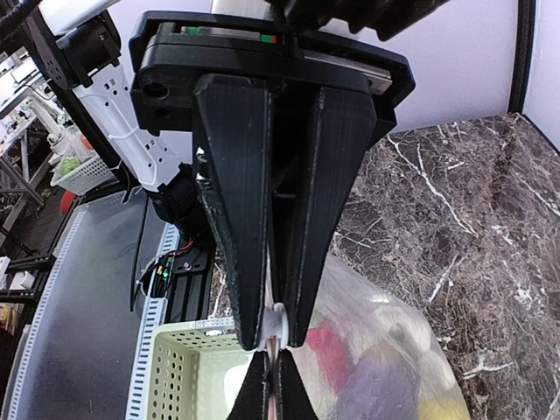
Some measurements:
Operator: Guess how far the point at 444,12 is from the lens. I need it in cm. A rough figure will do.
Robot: 42
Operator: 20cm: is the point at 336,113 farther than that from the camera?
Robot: no
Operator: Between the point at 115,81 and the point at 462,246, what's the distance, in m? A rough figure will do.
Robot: 0.53
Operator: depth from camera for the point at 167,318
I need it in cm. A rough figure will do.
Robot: 45
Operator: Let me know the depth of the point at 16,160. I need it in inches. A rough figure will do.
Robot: 103
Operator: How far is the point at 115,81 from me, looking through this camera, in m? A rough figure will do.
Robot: 0.33
